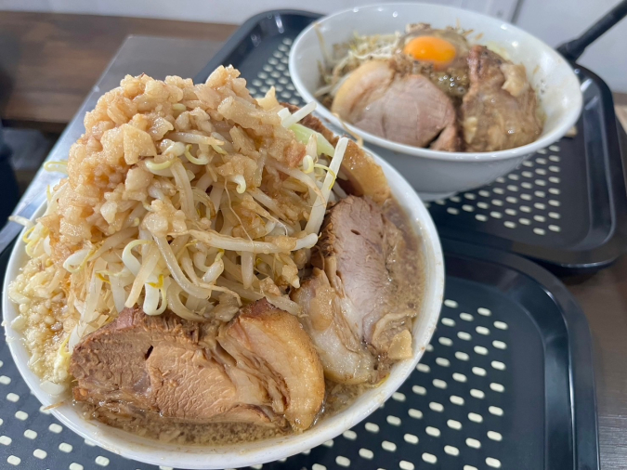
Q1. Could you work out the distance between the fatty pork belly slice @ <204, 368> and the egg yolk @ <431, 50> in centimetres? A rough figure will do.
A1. roughly 28 cm

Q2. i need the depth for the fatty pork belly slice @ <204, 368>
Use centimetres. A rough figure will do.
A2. I'd say 25 cm.

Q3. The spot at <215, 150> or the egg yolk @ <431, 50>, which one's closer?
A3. That's the spot at <215, 150>.

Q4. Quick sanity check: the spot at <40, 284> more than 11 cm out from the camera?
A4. yes

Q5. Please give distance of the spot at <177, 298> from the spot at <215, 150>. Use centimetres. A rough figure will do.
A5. It comes to 7 cm.

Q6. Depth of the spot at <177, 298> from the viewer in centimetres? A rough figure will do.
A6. Approximately 25 cm.

